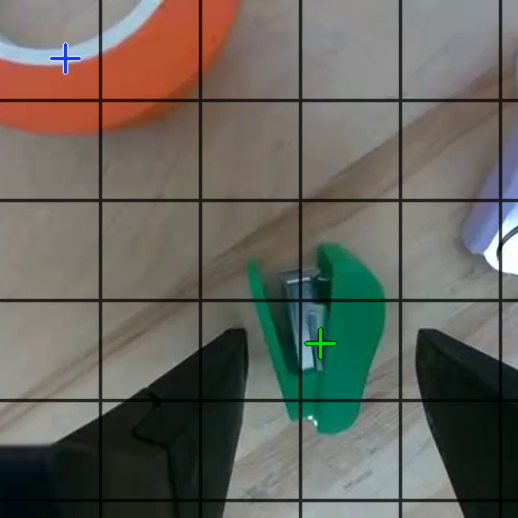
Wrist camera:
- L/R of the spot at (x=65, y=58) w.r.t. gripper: left
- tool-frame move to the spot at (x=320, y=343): 0.1 inches to the left, 0.4 inches up, 0.7 inches back
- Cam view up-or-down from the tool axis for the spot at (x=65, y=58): up
